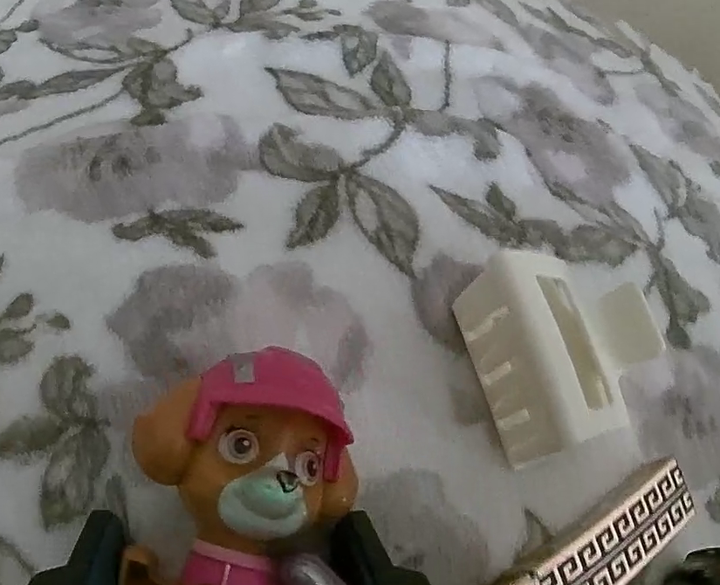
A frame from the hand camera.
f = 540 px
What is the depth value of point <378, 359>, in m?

0.144 m from the camera.

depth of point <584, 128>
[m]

Point <584, 128> sits about 0.224 m away.

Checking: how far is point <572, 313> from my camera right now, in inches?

Point <572, 313> sits about 5.6 in away.

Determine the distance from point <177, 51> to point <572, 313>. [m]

0.173 m

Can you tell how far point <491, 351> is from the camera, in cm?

Depth: 14.0 cm.

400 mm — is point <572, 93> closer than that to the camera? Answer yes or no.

yes

